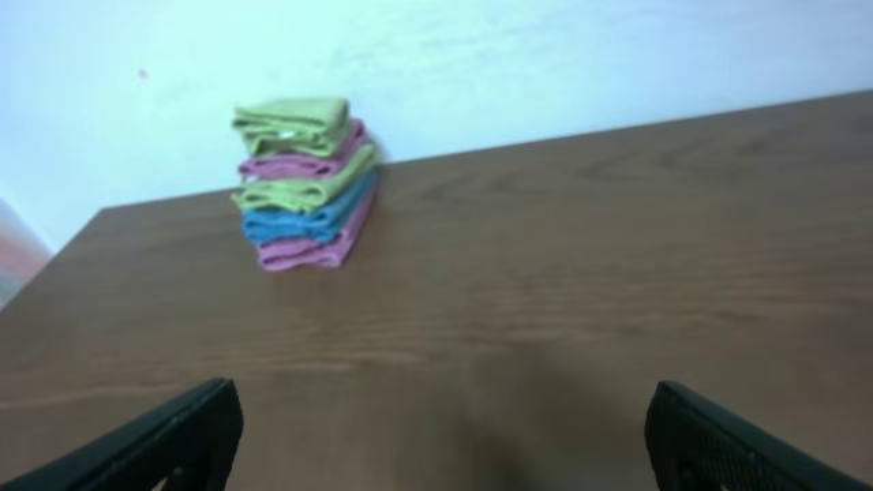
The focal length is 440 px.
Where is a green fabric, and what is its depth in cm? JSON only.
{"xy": [289, 124], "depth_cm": 45.1}
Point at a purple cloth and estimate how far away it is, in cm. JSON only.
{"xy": [289, 253], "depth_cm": 48.8}
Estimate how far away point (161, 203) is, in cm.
67.4
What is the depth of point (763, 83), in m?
0.609
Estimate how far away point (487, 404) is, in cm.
33.5
